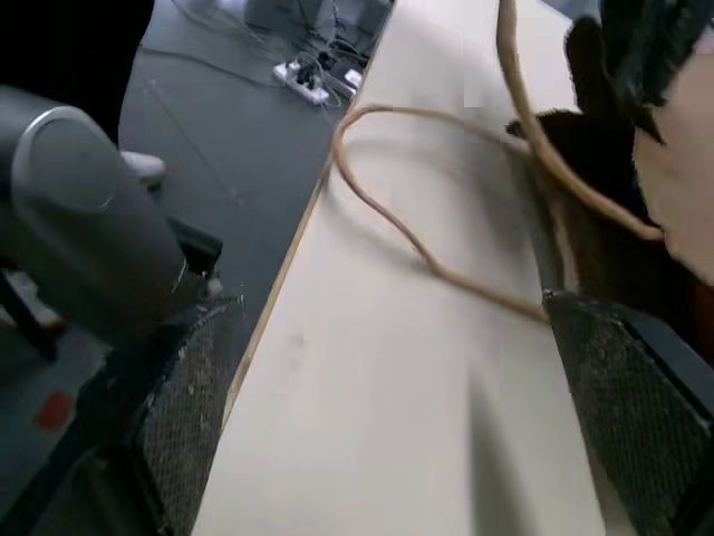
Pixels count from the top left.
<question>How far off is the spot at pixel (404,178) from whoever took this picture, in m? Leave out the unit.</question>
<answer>0.193</answer>
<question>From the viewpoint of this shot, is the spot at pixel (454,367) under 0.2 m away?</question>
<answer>Yes</answer>
